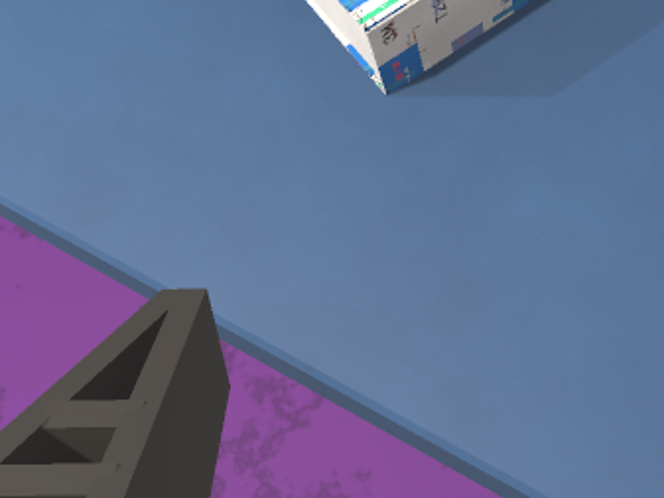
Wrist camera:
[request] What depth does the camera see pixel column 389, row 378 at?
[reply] 25.8 centimetres
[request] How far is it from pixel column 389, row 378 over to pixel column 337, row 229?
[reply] 4.9 centimetres
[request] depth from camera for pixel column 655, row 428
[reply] 23.5 centimetres
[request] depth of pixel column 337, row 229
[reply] 28.1 centimetres
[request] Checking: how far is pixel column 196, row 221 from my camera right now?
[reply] 29.3 centimetres
